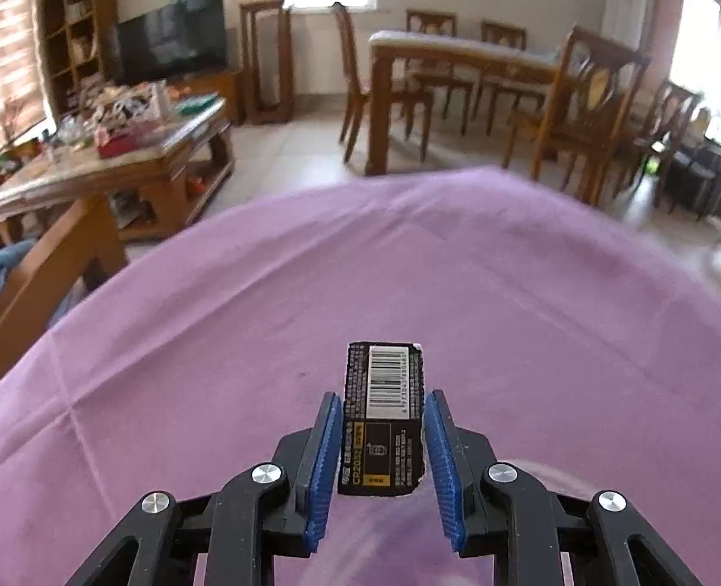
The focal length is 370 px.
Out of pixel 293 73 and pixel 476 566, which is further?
pixel 293 73

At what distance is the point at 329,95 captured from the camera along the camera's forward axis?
9.435 ft

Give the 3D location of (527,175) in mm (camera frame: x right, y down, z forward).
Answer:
(1008, -733, 2003)

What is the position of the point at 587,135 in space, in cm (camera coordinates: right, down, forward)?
(109.1, -79.5, 143.2)

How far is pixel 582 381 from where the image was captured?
16.9 centimetres

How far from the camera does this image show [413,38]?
147.2 cm

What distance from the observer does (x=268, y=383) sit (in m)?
0.172

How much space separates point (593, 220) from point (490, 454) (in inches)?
11.30

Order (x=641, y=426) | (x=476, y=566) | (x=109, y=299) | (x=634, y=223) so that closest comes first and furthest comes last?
1. (x=476, y=566)
2. (x=641, y=426)
3. (x=109, y=299)
4. (x=634, y=223)

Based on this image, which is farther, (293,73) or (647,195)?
(293,73)

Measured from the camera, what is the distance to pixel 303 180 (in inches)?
74.43

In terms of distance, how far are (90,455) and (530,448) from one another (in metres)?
0.215

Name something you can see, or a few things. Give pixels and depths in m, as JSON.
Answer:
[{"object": "cluttered coffee table", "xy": [127, 158], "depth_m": 1.219}, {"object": "barcode", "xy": [383, 372], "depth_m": 0.126}, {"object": "purple tablecloth", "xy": [496, 277], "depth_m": 0.228}]

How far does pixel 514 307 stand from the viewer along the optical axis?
20.9cm

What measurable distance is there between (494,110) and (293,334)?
116.23 inches

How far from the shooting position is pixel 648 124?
1.859 metres

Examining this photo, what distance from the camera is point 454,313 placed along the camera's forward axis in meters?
0.206

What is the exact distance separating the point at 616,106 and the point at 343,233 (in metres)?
1.741
